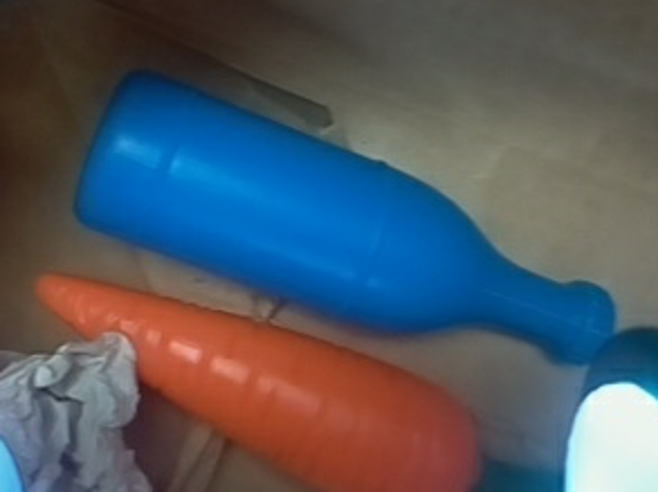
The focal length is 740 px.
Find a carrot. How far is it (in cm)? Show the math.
Pixel: (288, 401)
Edges: (38, 297), (478, 481)
Apparent size = √((478 - 38)² + (481 - 297)²) = 477 px
Actual size ≈ 9.6 cm
Distance from the camera = focal length × actual size / apparent size = 740 × 9.6 / 477 = 14.9 cm
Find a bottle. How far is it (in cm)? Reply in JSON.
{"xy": [308, 216], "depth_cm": 14.0}
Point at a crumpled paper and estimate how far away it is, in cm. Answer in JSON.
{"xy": [84, 445], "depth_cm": 13.2}
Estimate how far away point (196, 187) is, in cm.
13.8
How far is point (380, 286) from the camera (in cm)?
14.2
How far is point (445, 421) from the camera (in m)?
0.147
